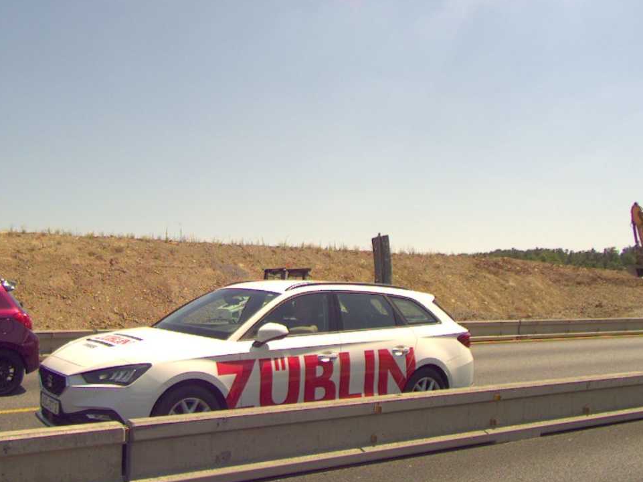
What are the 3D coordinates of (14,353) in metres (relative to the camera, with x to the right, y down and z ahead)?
(-3.72, 1.31, 7.48)

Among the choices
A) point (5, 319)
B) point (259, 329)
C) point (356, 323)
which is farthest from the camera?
point (5, 319)

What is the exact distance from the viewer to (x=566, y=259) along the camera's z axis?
75.7 metres

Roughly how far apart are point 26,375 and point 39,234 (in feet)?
114

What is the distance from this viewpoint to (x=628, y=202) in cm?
5524

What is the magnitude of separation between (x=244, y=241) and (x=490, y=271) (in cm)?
2540

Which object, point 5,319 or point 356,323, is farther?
point 5,319

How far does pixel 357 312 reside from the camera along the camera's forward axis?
6757mm

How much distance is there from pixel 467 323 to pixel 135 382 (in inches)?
144

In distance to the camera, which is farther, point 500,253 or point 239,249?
point 500,253

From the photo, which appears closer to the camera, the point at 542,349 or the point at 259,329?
the point at 259,329

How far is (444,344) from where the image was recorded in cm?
704

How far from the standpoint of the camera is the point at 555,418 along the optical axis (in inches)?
278

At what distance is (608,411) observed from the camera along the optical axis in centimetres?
770

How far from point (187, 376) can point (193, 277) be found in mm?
37942

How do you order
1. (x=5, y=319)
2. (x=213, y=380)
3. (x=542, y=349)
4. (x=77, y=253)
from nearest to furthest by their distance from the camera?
(x=213, y=380), (x=5, y=319), (x=542, y=349), (x=77, y=253)

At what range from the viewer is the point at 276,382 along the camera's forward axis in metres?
5.65

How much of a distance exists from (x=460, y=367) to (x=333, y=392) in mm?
1695

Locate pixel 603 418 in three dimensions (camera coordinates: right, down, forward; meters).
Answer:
(2.97, 1.85, 7.66)

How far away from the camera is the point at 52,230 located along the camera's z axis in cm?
4088

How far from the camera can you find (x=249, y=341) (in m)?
5.52

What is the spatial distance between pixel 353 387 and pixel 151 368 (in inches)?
76.4

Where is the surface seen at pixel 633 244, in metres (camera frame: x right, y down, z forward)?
(23.00, 0.37, 54.63)
